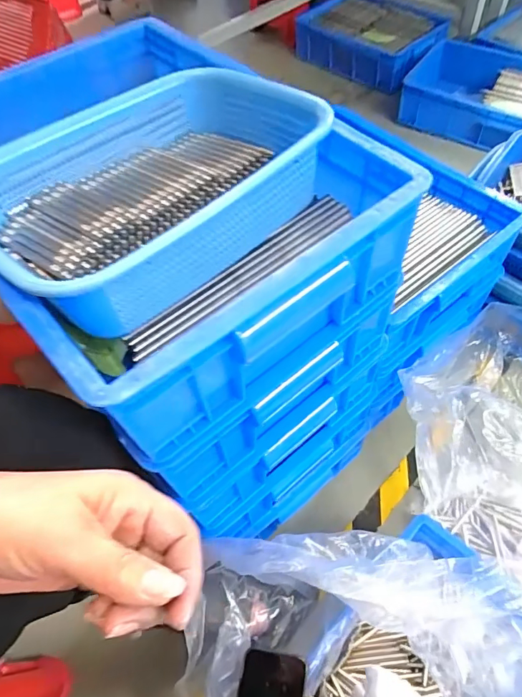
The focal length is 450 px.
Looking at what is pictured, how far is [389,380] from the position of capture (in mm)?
696

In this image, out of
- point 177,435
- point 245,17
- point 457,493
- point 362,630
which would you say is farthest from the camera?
point 245,17

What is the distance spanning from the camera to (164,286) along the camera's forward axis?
0.343 meters

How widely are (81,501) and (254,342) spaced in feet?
0.624

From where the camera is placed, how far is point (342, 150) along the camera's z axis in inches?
16.01

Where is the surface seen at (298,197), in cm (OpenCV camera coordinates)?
(3.5, -13.0, 41.2)

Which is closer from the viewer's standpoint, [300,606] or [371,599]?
[371,599]

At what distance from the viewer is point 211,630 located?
524 millimetres

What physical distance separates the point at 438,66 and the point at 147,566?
5.386ft

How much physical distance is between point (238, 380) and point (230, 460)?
120mm

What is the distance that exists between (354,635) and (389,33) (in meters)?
1.669

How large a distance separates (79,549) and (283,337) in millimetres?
233

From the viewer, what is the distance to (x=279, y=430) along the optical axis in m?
0.473

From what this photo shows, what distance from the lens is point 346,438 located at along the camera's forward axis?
664 millimetres

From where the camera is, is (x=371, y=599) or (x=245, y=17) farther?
(x=245, y=17)

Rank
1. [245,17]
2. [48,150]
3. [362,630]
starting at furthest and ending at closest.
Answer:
[245,17] > [362,630] > [48,150]

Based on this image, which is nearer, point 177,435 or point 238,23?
point 177,435

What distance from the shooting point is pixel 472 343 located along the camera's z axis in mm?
775

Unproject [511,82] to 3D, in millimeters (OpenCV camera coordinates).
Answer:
(713, -742, 1314)

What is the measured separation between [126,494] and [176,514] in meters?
0.027

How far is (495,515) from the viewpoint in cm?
64.9

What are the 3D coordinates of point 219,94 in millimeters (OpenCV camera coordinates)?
(-38, -241, 469)

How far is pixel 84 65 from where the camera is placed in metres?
0.510
